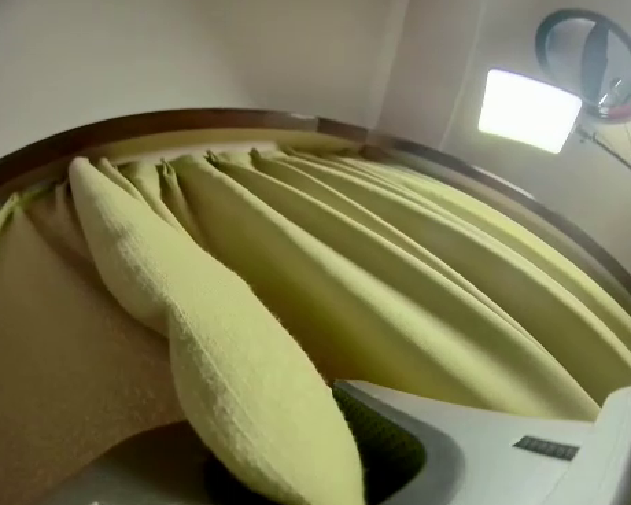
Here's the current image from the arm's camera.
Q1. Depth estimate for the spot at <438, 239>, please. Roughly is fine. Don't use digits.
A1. thirty-eight centimetres

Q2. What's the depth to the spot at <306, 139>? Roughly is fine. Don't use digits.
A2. ninety centimetres

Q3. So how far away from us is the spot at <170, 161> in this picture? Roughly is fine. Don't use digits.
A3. sixty centimetres

